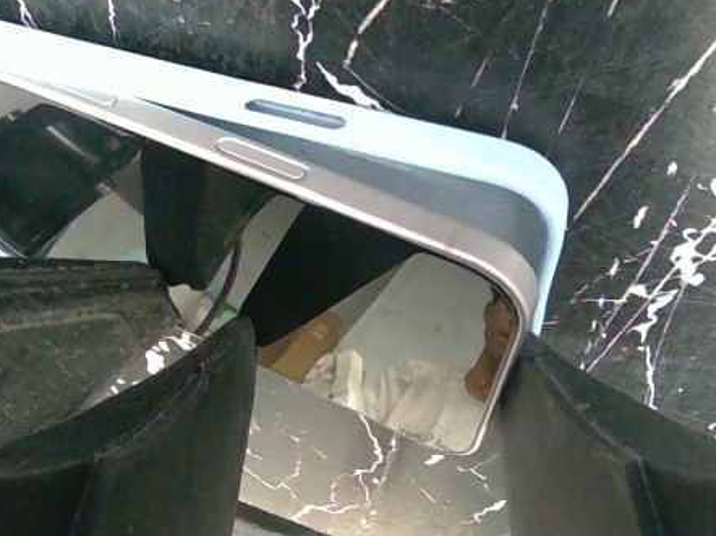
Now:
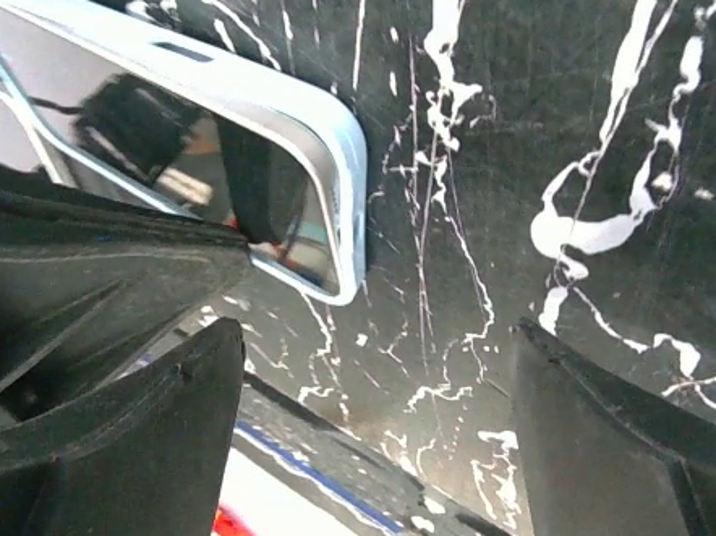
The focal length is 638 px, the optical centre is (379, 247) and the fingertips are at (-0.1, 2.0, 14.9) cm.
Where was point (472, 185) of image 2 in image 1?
[697, 318]
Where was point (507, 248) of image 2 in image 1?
[712, 375]
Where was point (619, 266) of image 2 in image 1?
out of view
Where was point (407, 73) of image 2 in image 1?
[668, 209]
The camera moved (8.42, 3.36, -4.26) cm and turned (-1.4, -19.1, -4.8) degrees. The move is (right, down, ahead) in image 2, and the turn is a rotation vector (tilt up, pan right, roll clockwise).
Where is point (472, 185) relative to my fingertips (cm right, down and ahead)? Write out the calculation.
Same point in image 1: (697, 318)
Lens distortion: small
Without the rotation = (697, 318) rotated by (1.4, 19.1, 4.8) degrees = (1019, 364)
Parallax in x = 1019 - 472 = 547 px
Pixels from centre = 1019 - 379 = 640 px
Depth = (focal length * move right - pixels from centre * move ahead) / parallax = (638 * 8.42 - 640 * (-4.26)) / 547 = (5371.96 - (-2726.4)) / 547 = 8098.36 / 547 = 14.8 cm
Right of the camera = (x - centre x) * depth / focal length = (472 - 379) * 14.8 / 638 = 2.2 cm
Down from the camera = (y - centre y) * depth / focal length = (185 - 247) * 14.8 / 638 = -1.4 cm
From the fingertips = (right, down, depth) - fingertips = (2.2, -1.4, 14.8) - (-0.1, 2.0, 14.9) = (2.3, -3.4, -0.1) cm
Would closing now pinch that exact spot? no
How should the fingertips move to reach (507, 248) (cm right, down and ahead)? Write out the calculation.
Same point in image 1: (712, 375)
Lens distortion: small
Without the rotation = (712, 375) rotated by (1.4, 19.1, 4.8) degrees = (1034, 438)
Parallax in x = 1034 - 507 = 527 px
Pixels from centre = 1034 - 379 = 655 px
Depth = (focal length * move right - pixels from centre * move ahead) / parallax = (638 * 8.42 - 655 * (-4.26)) / 527 = (5371.96 - (-2790.3)) / 527 = 8162.26 / 527 = 15.5 cm
Right of the camera = (x - centre x) * depth / focal length = (507 - 379) * 15.5 / 638 = 3.1 cm
Down from the camera = (y - centre y) * depth / focal length = (248 - 247) * 15.5 / 638 = 0.0 cm
From the fingertips = (right, down, depth) - fingertips = (3.1, 0.0, 15.5) - (-0.1, 2.0, 14.9) = (3.2, -2.0, 0.6) cm
Would closing now pinch that exact spot? no
